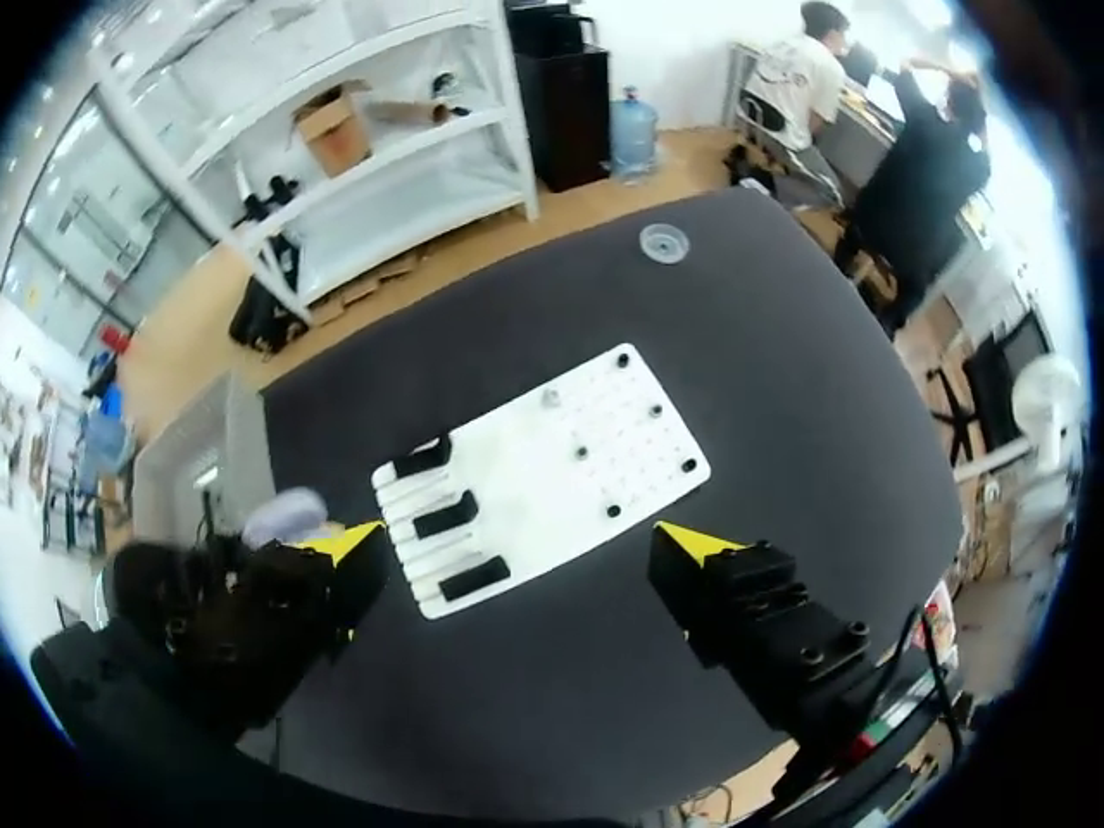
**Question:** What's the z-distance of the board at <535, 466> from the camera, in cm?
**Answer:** Measured from the camera, the board at <535, 466> is 32.9 centimeters away.

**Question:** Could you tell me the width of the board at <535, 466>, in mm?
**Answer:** The width of the board at <535, 466> is 159 millimeters.

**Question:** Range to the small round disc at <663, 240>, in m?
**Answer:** The z-distance from the camera to the small round disc at <663, 240> is 0.415 meters.

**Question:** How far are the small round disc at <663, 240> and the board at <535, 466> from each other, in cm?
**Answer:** The segment joining the small round disc at <663, 240> and the board at <535, 466> has a length of 32.6 centimeters.

